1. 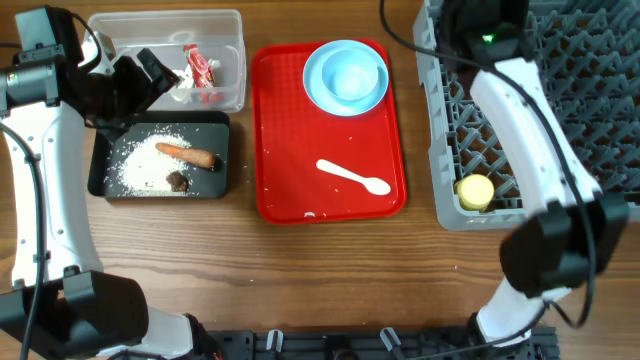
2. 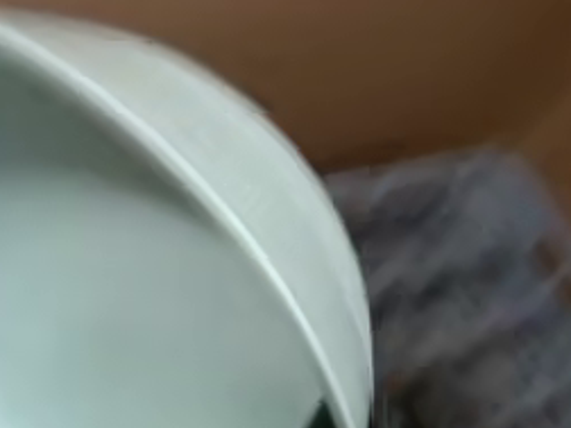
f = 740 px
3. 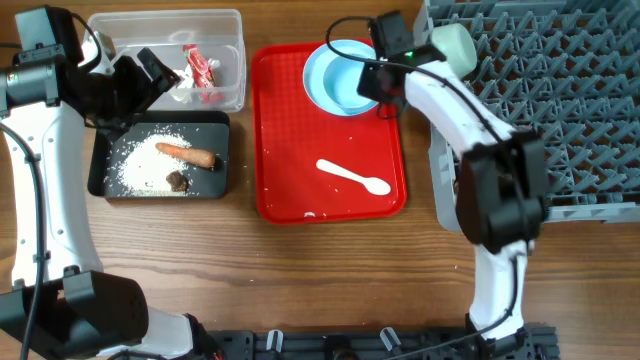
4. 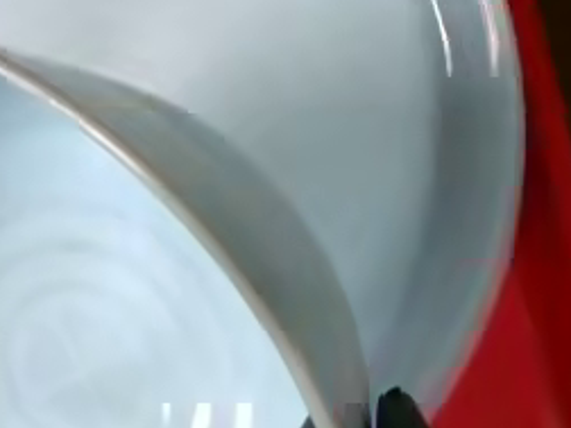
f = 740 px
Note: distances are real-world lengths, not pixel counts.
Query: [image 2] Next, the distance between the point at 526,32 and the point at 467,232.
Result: About 15.4 cm.
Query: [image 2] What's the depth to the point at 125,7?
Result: About 33.0 cm.
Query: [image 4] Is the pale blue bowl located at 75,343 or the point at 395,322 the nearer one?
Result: The pale blue bowl located at 75,343.
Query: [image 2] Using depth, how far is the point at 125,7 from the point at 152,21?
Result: About 1.7 cm.
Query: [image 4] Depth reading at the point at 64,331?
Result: About 13.0 cm.
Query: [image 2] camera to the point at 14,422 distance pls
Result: About 14.6 cm.
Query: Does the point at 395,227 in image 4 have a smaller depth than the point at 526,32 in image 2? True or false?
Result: True.
